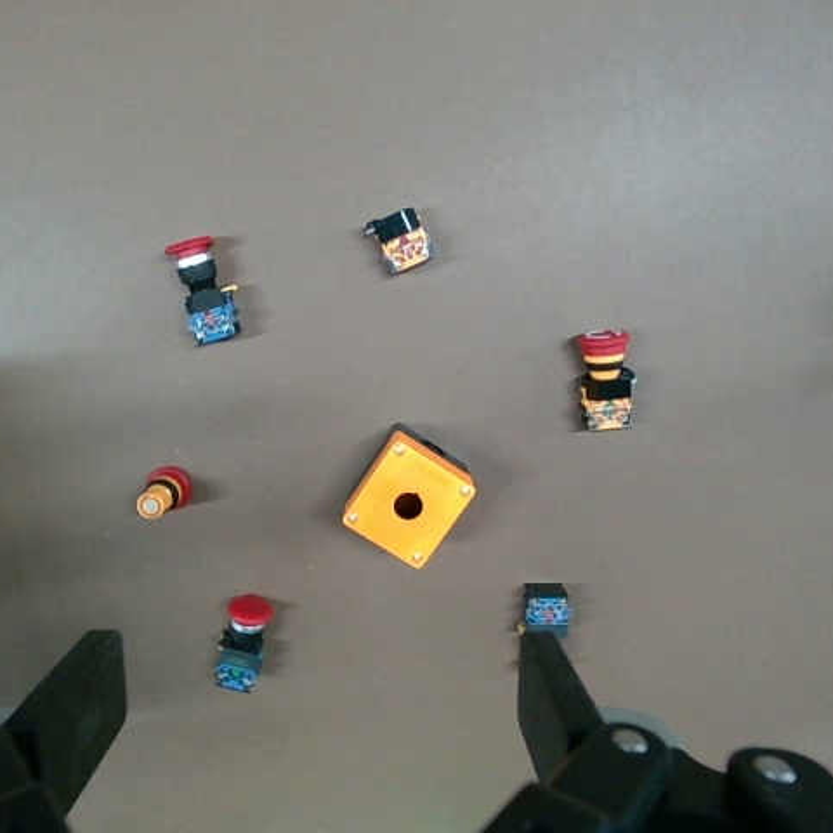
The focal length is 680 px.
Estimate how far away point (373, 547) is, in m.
0.578
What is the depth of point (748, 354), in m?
0.531
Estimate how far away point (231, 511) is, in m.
0.574
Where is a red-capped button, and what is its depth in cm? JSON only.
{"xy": [252, 611], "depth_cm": 56.9}
